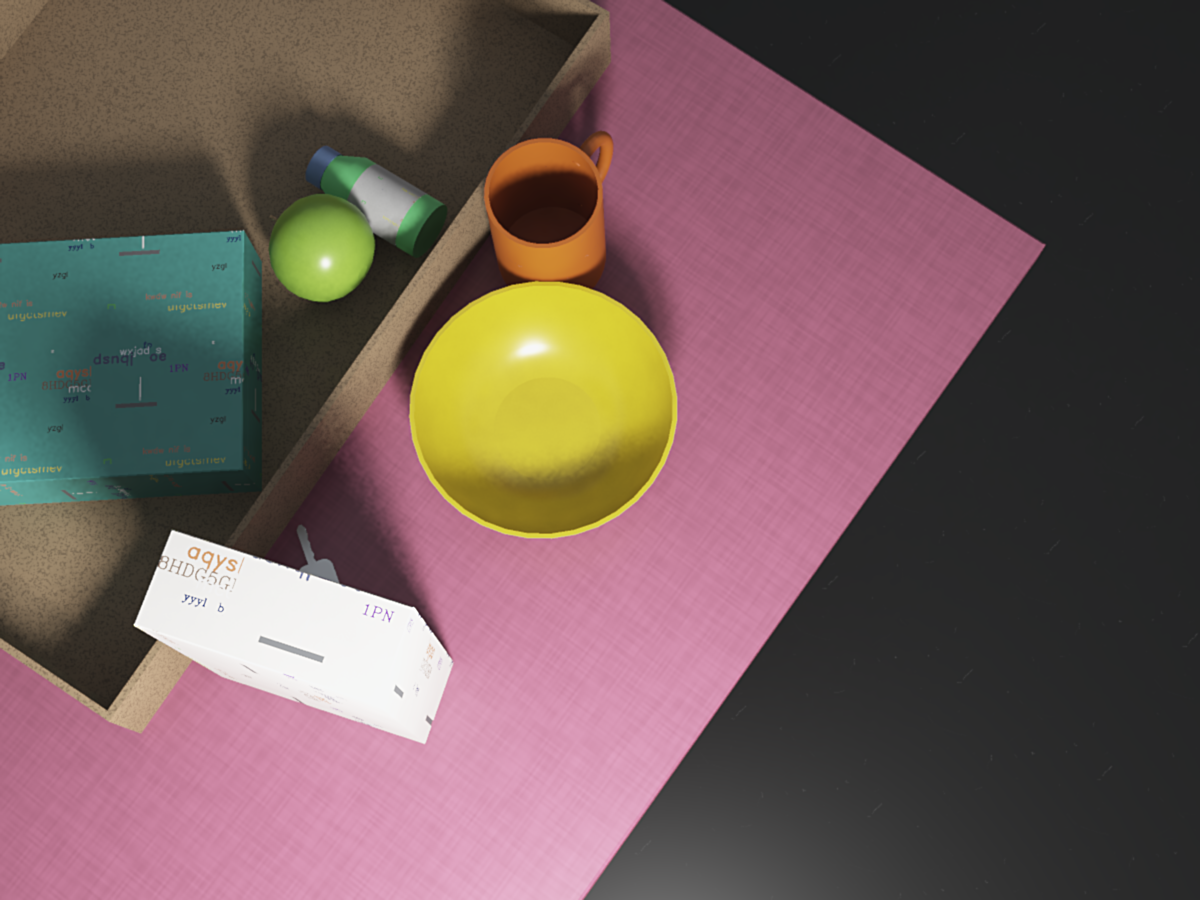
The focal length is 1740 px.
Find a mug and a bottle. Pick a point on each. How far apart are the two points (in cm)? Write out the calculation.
Mug: at (549, 210), depth ≈ 128.4 cm
Bottle: at (380, 199), depth ≈ 124.3 cm
Gap in the image plane ≈ 12.0 cm
Depth gap = 128.4 - 124.3 = 4.1 cm
Total distance = sqrt(gap in the image plane^2 + depth gap^2) = sqrt(12.0^2 + 4.1^2) = 12.7 cm
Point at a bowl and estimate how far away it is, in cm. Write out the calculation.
Position in the image: (543, 409)
Edge pixels: (410, 410), (676, 410)
Span in pixels = 676 - 410 = 266 px
Physical span ≈ 18.3 cm
Depth = focal length * physical span / span in pixels = 1740 * 18.3 / 266 = 119.7 cm
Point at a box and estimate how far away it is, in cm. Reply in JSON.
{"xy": [297, 635], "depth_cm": 98.8}
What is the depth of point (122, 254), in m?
1.22
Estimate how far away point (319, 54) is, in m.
1.32
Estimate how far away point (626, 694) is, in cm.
119.4
